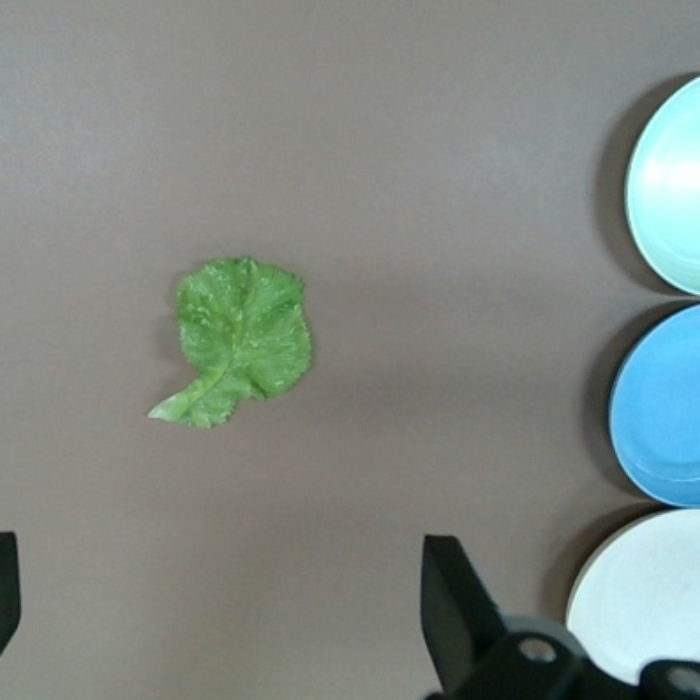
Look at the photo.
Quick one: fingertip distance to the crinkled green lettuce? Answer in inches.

Approx. 16.7in.

